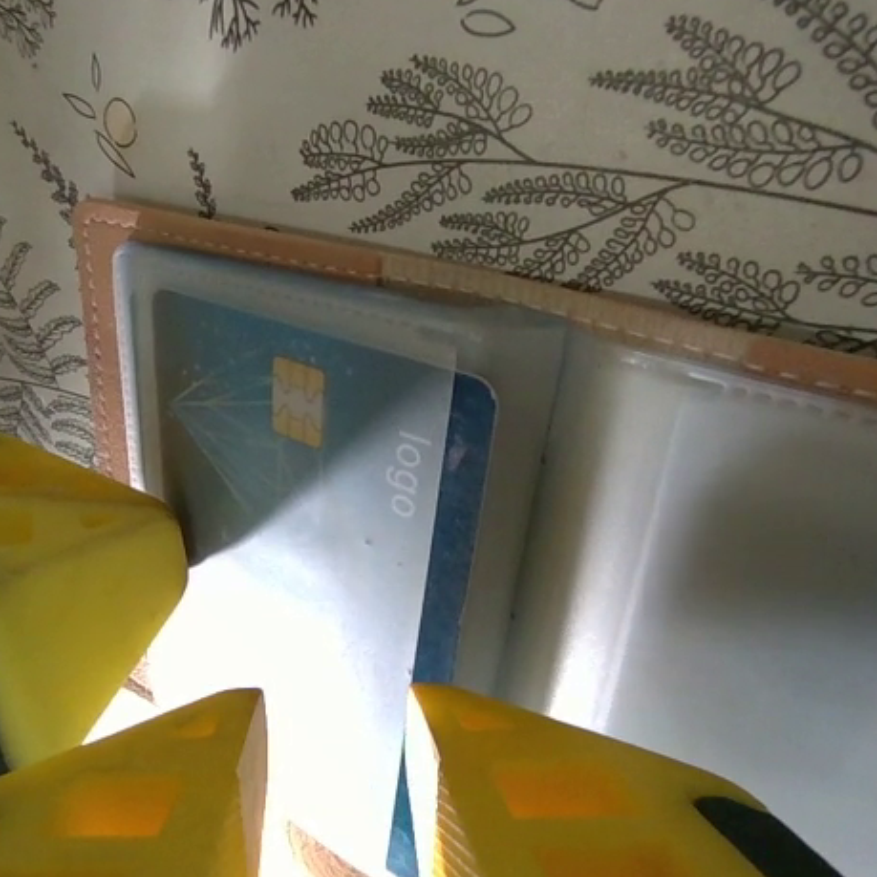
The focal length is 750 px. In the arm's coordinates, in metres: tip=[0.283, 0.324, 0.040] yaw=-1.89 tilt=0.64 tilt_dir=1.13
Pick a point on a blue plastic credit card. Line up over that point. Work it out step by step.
Blue plastic credit card: at (285, 459)
Going straight down, the gripper lands at: (389, 669)
Offset right in the image ≈ -0.016 m
Offset up in the image ≈ 0.027 m
Image right, in the arm's axes = (cos(yaw), sin(yaw)) = (cos(-1.89), sin(-1.89)) = (-0.314, -0.949)
Image up, in the arm's axes = (-sin(yaw), cos(yaw)) = (0.949, -0.314)
Move = offset right · image right + offset up · image up = -0.016 · (-0.314, -0.949) + 0.027 · (0.949, -0.314) = (0.031, 0.007) m
Target = tip + move = (0.283, 0.324) + (0.031, 0.007) = (0.314, 0.331) m
Distance to move = √(0.031² + 0.007²) = 0.032 m
Lined up before the move (within 0.02 m)? 0.032 ≥ 0.02, so no
